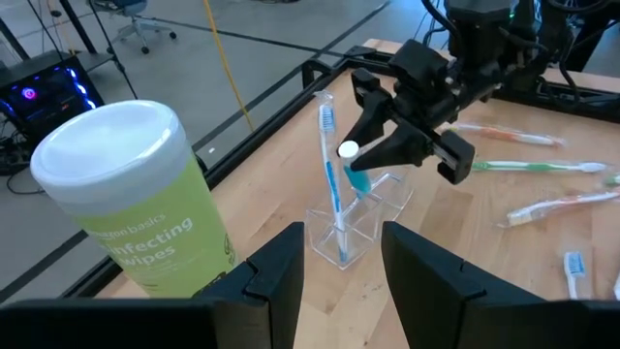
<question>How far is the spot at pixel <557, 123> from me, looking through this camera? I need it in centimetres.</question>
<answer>Approx. 54.4cm</answer>
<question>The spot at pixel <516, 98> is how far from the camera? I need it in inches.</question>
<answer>Approx. 23.3in</answer>
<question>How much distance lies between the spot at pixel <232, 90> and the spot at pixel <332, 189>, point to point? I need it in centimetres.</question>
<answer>Approx. 227.5cm</answer>
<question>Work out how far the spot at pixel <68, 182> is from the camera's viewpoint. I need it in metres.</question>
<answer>Approx. 0.204m</answer>
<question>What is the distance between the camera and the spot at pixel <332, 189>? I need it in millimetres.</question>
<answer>Approx. 361mm</answer>
